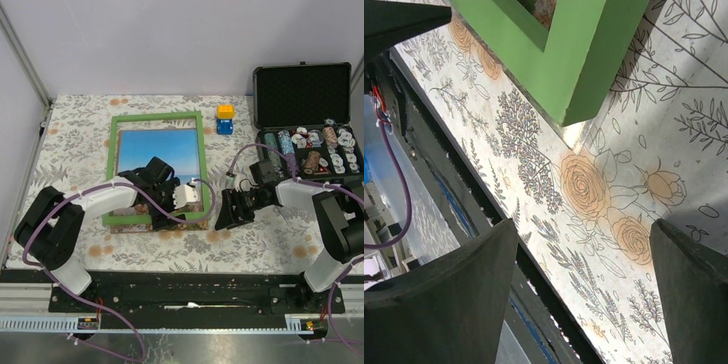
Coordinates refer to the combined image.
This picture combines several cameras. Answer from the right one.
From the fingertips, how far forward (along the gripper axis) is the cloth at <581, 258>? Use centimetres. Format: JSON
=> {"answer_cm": 1.8}
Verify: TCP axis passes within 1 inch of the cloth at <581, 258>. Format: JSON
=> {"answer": false}
